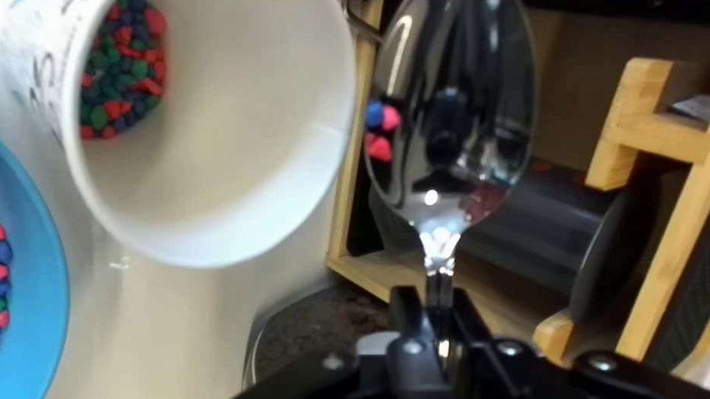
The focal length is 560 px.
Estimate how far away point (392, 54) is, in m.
0.137
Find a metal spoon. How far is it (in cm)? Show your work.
Location: (453, 85)
Edges: (365, 134), (532, 134)
Apparent span = 532 - 365 = 167 px
Real span ≈ 4.4 cm
Depth = focal length × real span / apparent span = 560 × 4.4 / 167 = 14.8 cm
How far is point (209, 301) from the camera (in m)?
0.323
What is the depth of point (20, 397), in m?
0.198
